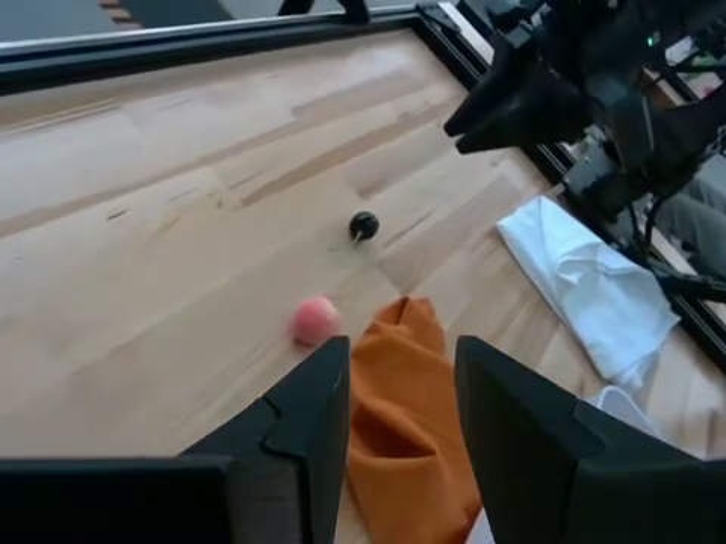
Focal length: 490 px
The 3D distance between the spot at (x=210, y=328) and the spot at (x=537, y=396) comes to 27.0 cm.
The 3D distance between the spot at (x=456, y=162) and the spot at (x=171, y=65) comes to 32.0 cm.
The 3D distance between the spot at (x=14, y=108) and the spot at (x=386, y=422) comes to 31.5 cm.
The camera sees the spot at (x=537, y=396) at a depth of 7.5 cm.
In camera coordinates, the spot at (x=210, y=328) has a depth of 31.4 cm.
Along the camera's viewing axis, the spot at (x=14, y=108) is 31.9 cm out.
